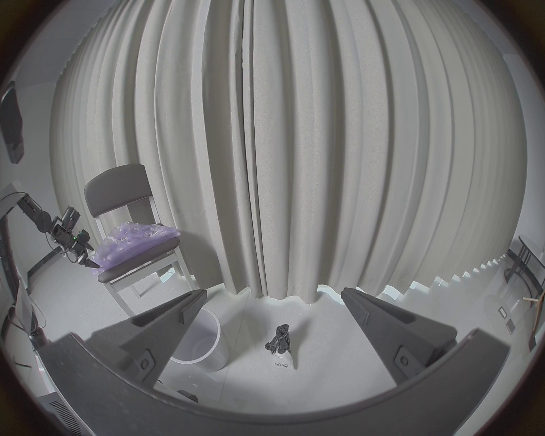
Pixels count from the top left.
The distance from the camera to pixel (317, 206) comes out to 500 millimetres.
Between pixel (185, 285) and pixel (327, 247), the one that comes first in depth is pixel (327, 247).
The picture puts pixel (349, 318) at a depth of 620 millimetres.
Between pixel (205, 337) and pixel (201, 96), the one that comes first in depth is pixel (201, 96).
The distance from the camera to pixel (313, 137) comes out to 425 millimetres.
